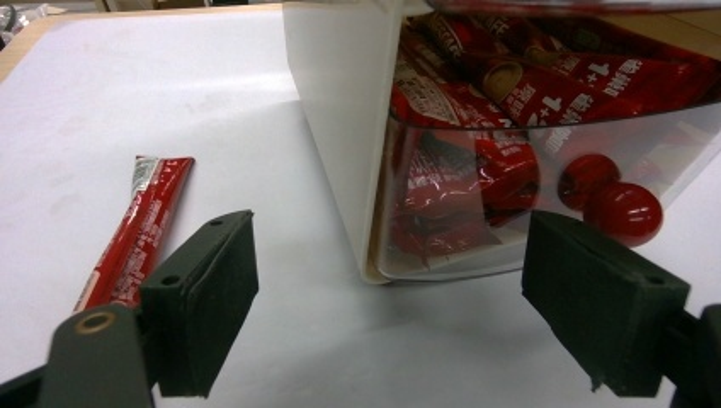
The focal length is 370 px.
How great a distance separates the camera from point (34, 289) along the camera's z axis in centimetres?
13.6

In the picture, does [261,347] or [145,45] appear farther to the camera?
[145,45]

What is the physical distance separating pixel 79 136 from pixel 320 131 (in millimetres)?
146

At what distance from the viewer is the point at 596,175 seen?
0.102 metres

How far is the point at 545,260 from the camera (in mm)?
87

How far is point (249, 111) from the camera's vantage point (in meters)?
0.225

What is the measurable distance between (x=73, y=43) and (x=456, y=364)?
0.346 meters

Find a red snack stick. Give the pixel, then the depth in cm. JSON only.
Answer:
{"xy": [136, 230], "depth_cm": 13.7}

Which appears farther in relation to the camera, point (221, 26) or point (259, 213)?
point (221, 26)

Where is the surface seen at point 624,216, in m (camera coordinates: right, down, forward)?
(0.065, 0.003, 0.091)

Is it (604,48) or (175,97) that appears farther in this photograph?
(175,97)

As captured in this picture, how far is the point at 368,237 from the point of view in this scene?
107mm

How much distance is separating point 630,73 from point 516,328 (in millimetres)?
93

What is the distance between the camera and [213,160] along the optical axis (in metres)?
0.191

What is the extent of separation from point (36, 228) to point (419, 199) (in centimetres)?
16.4

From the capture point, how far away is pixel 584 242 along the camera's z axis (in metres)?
0.077

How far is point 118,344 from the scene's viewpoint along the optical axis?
5.4cm

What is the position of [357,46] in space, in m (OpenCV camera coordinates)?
(-0.001, -0.031, 0.073)
